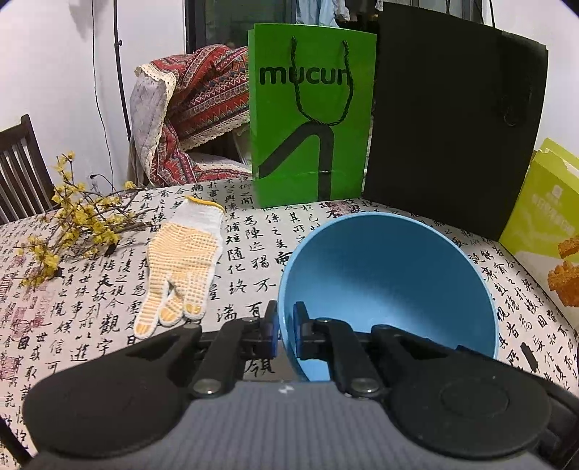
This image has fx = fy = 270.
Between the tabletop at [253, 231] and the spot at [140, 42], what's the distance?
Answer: 150.7 cm
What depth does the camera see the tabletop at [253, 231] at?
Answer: 36.8 cm
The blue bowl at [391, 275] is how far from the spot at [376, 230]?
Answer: 4.2 cm
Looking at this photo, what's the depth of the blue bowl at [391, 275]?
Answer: 21.2 cm
